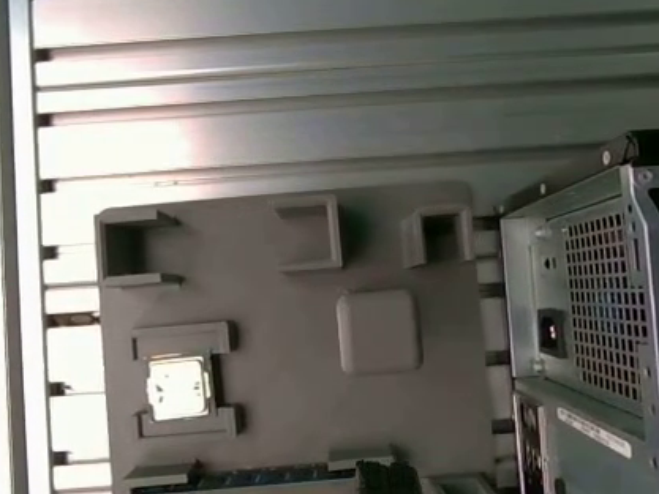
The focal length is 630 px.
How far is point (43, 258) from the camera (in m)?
0.37
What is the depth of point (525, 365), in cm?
35.6
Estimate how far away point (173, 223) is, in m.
0.36
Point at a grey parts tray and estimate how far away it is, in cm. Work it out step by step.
Position in the image: (294, 335)
Edge pixels: (108, 390), (484, 360)
Span in pixels = sqrt((484 - 108)**2 + (390 - 360)**2) = 377 px
Actual span ~ 21.7 cm
Distance = focal length * actual span / span in pixels = 630 * 21.7 / 377 = 36.3 cm
